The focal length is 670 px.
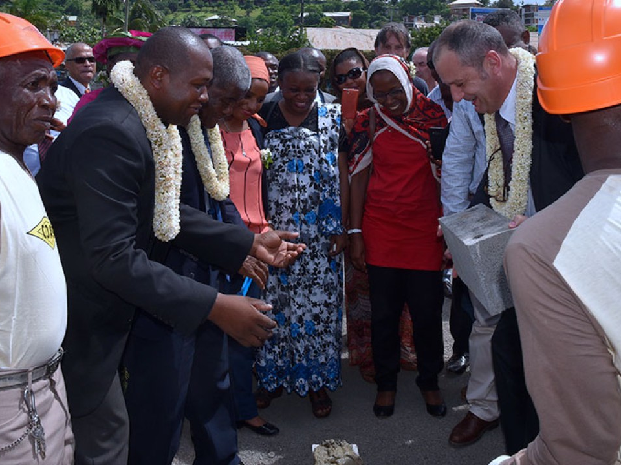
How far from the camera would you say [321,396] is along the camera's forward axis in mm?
4375

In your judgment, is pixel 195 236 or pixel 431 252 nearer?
pixel 195 236

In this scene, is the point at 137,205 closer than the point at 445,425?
Yes

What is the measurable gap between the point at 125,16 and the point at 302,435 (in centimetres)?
4328

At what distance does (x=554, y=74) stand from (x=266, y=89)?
2.78m

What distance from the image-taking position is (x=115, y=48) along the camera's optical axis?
14.6ft

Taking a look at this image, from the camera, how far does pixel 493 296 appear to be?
2971mm

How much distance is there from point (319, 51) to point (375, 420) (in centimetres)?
275

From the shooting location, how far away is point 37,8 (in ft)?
130

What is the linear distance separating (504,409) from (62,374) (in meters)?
1.92

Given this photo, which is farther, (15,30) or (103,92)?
(103,92)

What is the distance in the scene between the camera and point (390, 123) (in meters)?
4.24

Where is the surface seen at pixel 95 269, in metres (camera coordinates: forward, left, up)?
(2.27, 0.73, -0.13)

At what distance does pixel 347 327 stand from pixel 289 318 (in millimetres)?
679

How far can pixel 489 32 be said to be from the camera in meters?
3.29

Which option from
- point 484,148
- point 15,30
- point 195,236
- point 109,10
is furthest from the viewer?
point 109,10

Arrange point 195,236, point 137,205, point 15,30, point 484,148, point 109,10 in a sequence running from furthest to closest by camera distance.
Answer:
point 109,10
point 484,148
point 195,236
point 137,205
point 15,30

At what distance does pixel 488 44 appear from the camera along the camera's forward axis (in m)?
3.25

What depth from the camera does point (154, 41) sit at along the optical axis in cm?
266

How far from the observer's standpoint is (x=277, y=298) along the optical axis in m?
4.39

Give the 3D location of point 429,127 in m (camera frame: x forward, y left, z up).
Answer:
(4.23, -0.75, 0.66)

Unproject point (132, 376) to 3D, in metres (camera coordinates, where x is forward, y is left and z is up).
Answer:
(2.93, 0.78, -0.63)

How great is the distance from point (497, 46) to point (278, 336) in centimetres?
225
